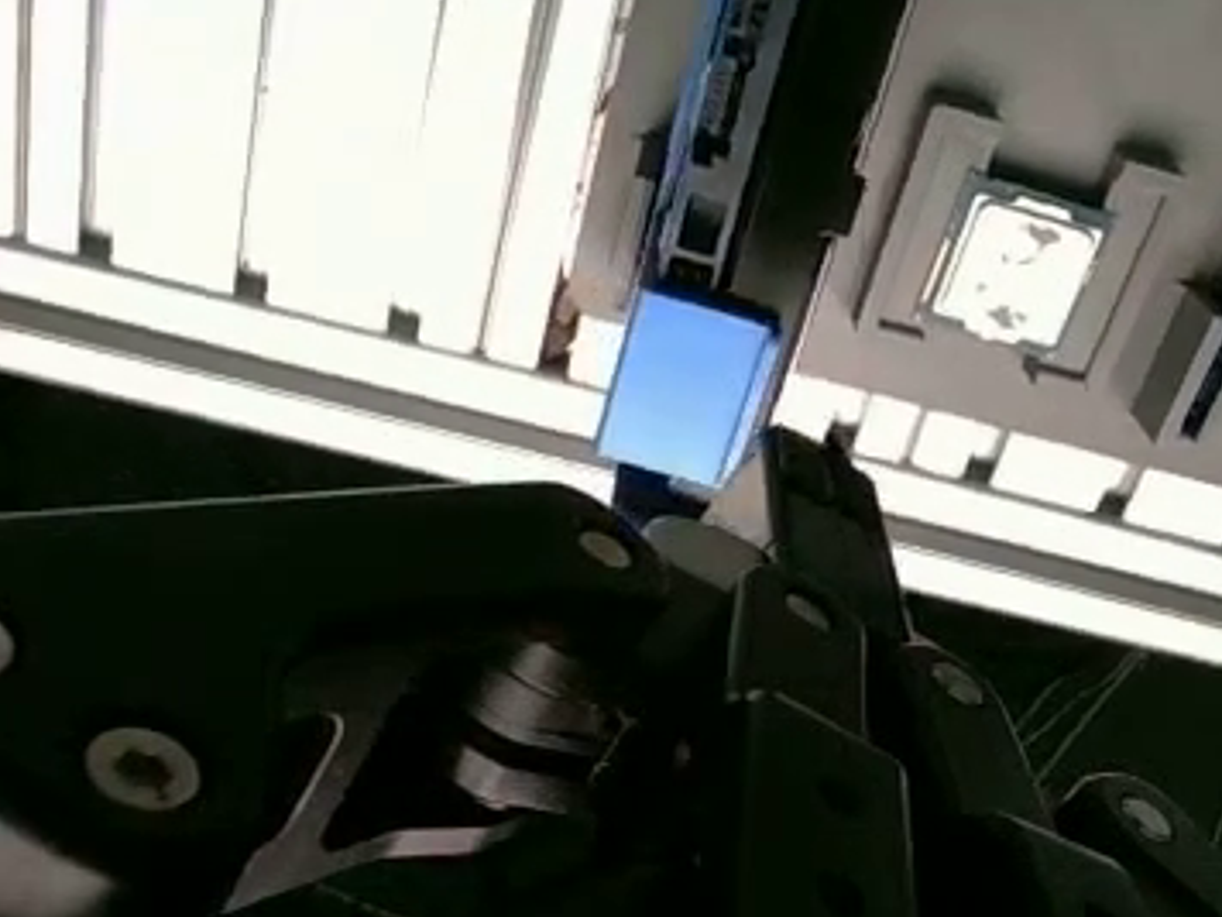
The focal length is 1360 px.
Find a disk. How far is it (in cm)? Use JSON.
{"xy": [695, 382], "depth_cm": 19.2}
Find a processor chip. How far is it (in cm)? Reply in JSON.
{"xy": [1010, 262], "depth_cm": 32.3}
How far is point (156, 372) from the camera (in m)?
0.357
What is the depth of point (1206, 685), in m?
1.440
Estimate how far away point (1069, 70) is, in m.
0.313
